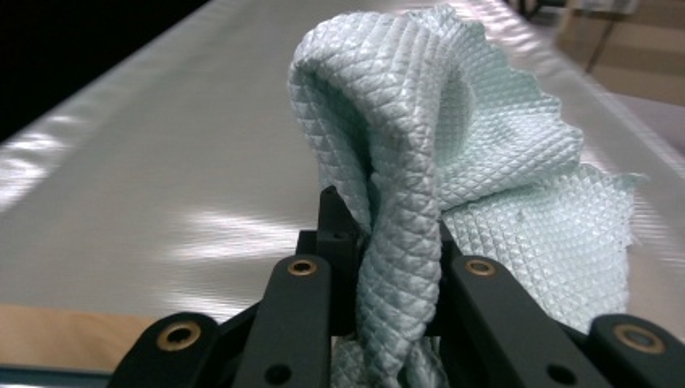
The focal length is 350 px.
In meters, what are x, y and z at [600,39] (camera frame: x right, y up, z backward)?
(0.913, 0.544, -1.231)

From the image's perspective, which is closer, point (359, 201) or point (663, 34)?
point (359, 201)

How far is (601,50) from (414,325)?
5.187ft

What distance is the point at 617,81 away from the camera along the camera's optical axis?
1.268 metres

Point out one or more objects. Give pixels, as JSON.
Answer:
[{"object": "shiny sheet", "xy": [162, 160]}, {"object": "cloth", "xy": [453, 146]}]

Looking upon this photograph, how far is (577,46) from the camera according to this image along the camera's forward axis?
127.4cm

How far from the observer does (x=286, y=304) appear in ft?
0.202

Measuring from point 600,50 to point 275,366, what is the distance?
1610mm

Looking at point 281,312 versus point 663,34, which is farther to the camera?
point 663,34

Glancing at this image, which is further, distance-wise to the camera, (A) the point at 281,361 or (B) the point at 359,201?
(B) the point at 359,201

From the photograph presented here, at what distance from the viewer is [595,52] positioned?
125.6 cm

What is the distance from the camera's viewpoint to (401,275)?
7.2 centimetres

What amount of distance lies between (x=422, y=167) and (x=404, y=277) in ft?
0.074

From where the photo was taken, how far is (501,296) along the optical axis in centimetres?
6.4

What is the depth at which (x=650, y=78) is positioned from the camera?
1.216m

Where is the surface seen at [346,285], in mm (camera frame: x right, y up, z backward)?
(1, -20, -78)

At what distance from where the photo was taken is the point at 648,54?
46.61 inches
